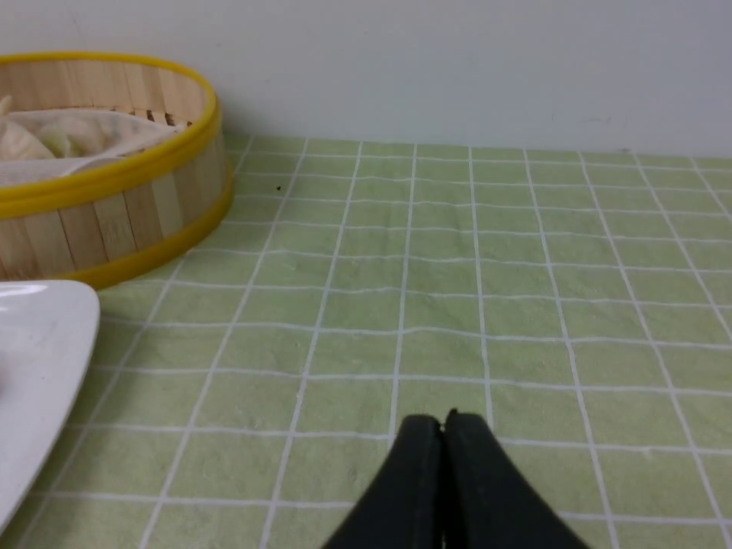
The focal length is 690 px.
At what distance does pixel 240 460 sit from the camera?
31.6 centimetres

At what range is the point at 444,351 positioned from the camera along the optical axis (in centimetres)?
37.5

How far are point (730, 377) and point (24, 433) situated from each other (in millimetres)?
347

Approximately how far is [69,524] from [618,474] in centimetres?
23.3

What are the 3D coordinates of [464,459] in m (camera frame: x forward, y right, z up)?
(0.096, 0.014, -0.026)

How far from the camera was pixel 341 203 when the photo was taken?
52.1 centimetres

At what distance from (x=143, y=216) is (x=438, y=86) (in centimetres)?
27.8

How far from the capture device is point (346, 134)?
0.618 meters

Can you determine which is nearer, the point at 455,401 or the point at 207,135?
the point at 455,401

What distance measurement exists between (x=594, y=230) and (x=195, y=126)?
27.9cm

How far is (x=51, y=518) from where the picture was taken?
293mm

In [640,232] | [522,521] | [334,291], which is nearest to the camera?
[522,521]

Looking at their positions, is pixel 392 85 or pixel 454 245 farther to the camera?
pixel 392 85

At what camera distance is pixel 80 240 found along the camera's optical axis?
410mm

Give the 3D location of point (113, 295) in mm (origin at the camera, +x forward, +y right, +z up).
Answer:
(424, -149, -13)

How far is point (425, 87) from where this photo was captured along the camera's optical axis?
1.918 feet

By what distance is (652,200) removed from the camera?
0.521m

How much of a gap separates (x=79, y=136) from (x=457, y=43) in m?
0.295

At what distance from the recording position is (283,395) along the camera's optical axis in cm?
35.0

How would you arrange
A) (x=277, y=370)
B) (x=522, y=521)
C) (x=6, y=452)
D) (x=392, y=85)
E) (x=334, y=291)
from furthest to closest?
(x=392, y=85) > (x=334, y=291) > (x=277, y=370) > (x=6, y=452) > (x=522, y=521)

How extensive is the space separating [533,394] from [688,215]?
9.52 inches

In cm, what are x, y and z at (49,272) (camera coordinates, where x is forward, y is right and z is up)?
(41.2, -17.9, 0.1)

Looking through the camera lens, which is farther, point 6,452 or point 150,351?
point 150,351
